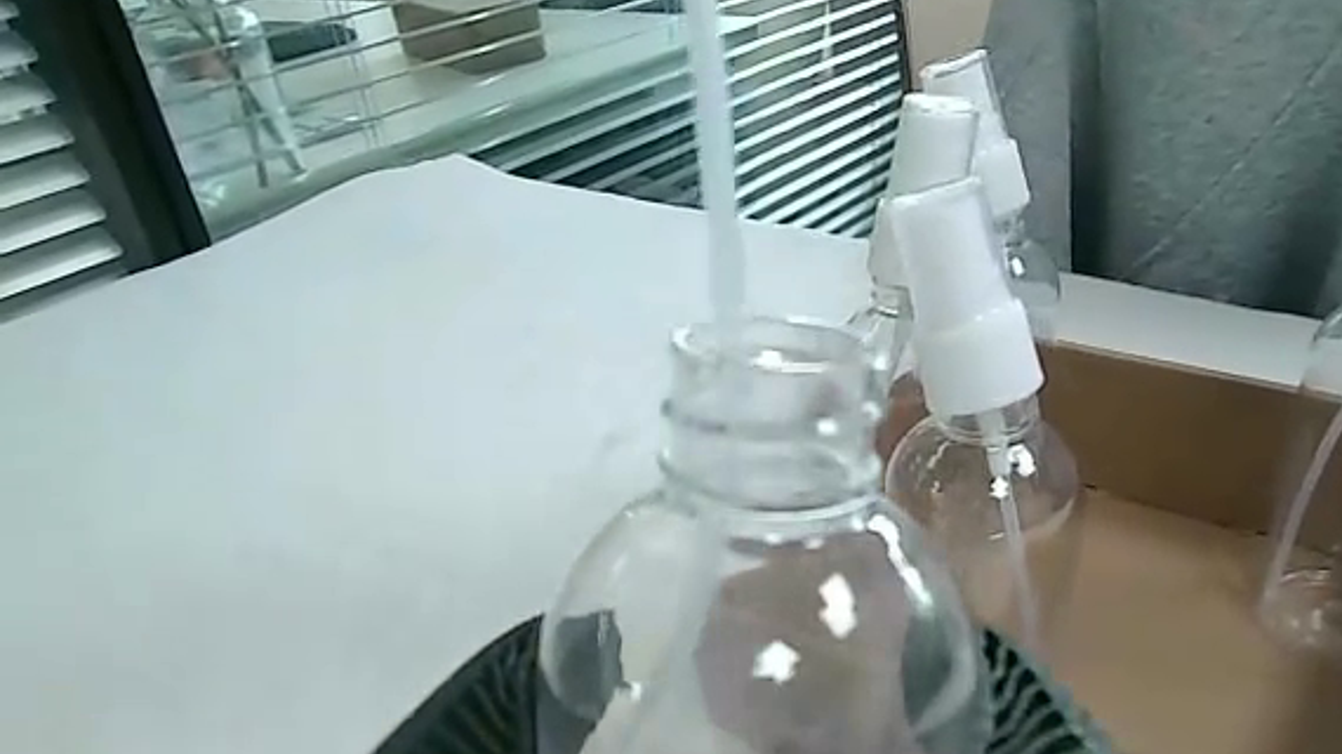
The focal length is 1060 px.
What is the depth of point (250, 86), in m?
0.802
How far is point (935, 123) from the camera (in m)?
0.245
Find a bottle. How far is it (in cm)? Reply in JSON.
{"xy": [761, 679], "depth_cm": 10.0}
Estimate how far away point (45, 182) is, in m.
0.653
